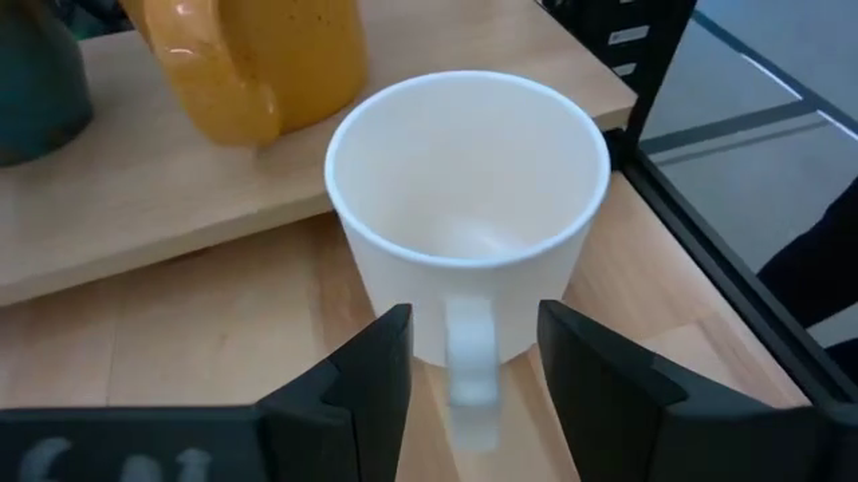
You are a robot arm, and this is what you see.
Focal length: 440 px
How far should you strafe to line up with the yellow mug at (263, 58)? Give it in millimeters.
Left by 79 millimetres.
Given the gripper's current pointing direction, how far ahead of the fingertips is the small white glazed ceramic mug at (469, 162)? Give it in millimeters.
71 millimetres.
I need the approach-axis distance from the fingertips to the yellow mug at (263, 58). Give it in millimeters.
93 millimetres.
